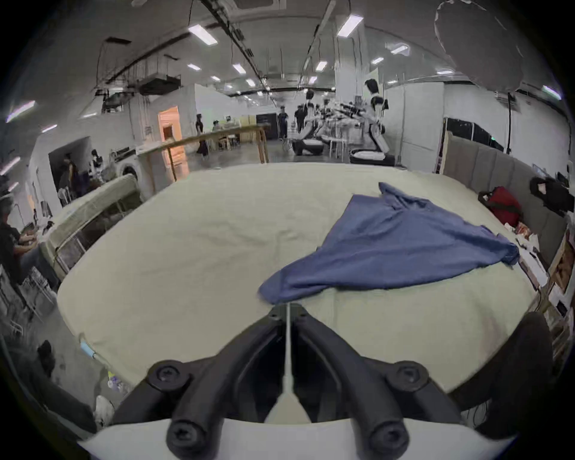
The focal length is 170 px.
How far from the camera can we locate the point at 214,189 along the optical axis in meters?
0.690

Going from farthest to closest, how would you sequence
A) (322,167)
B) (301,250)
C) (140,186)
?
(140,186) → (322,167) → (301,250)

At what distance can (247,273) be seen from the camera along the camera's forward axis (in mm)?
283

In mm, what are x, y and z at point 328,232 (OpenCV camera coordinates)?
(88, 5, 361)

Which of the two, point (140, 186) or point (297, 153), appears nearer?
point (140, 186)

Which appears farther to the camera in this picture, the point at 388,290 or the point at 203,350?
the point at 388,290

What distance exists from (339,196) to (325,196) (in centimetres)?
4.8

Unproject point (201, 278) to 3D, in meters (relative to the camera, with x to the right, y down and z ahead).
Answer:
(-0.156, 0.086, 0.275)

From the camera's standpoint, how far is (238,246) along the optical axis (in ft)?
1.140

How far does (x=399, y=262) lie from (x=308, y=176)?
574 mm

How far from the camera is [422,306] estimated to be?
19.5cm

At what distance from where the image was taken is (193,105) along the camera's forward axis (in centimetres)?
467.6

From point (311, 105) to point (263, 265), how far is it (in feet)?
12.497

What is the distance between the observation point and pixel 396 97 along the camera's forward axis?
7.565 ft

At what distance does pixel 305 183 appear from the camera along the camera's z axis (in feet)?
2.188

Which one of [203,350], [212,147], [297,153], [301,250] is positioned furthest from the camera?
[212,147]

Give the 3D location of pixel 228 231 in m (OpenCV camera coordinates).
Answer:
(-0.143, 0.003, 0.397)

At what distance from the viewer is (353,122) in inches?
121.87

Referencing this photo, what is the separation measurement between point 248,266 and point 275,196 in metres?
0.328

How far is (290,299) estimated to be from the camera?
233 millimetres

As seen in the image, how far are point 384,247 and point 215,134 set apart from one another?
1.877m

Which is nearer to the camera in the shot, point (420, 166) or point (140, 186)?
point (140, 186)

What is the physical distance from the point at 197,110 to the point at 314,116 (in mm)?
4895
